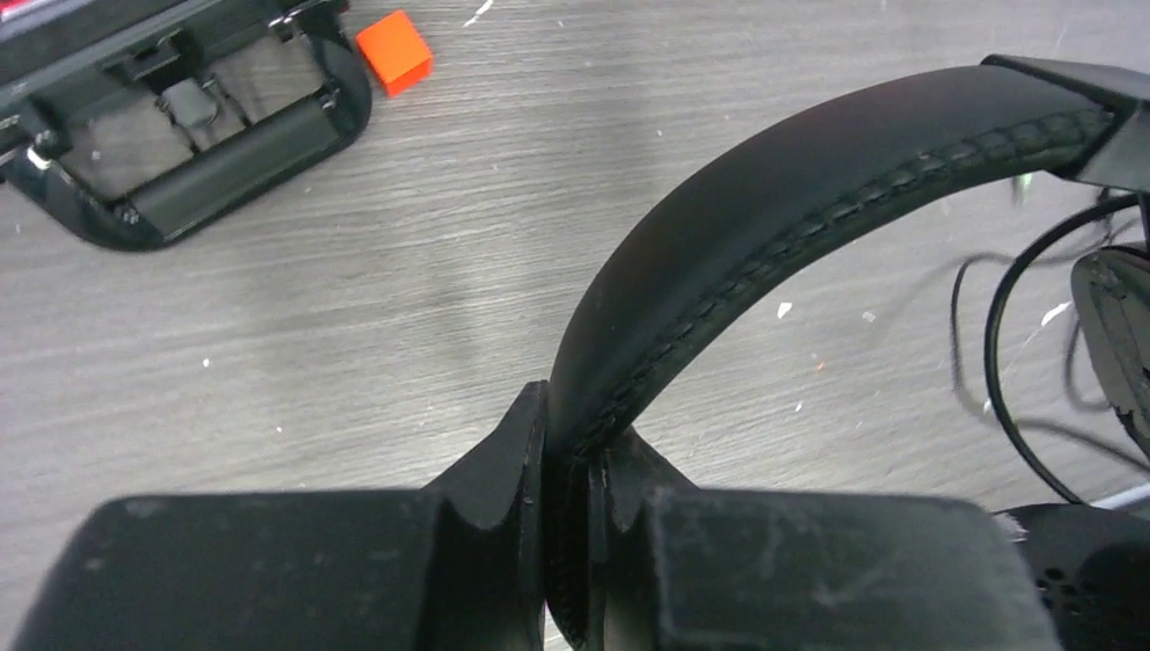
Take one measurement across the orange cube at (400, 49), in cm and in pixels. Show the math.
Real size: about 2.6 cm
Endpoints: (372, 67), (420, 37)
Apparent size = sqrt((420 - 372)^2 + (67 - 37)^2) = 57 px
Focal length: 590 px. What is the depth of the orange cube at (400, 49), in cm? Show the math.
Distance = focal length * real size / apparent size = 590 * 2.6 / 57 = 26.9 cm
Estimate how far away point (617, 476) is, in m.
0.09
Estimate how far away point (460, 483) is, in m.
0.09
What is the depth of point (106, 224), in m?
0.24
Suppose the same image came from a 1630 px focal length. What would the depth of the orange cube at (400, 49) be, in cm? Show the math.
Distance = focal length * real size / apparent size = 1630 * 2.6 / 57 = 74.4 cm
